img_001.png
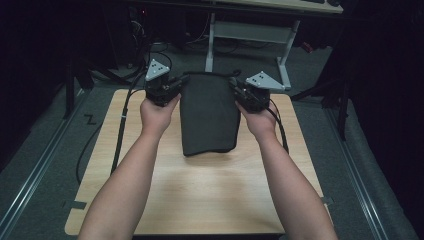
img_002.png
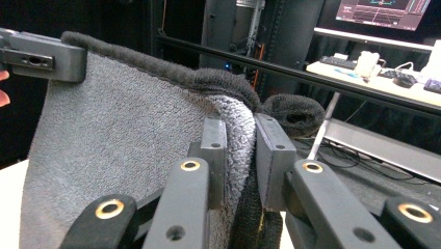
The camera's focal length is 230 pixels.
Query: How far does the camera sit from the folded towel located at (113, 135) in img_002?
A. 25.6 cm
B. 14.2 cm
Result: B
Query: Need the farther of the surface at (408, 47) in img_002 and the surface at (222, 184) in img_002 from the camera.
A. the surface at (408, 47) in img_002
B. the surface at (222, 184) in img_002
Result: A
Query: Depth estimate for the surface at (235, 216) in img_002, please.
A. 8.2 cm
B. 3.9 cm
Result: A
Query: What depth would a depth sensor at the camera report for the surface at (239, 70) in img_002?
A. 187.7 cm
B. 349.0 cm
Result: A
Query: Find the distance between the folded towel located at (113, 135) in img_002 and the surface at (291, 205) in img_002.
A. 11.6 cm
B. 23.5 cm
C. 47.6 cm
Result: A
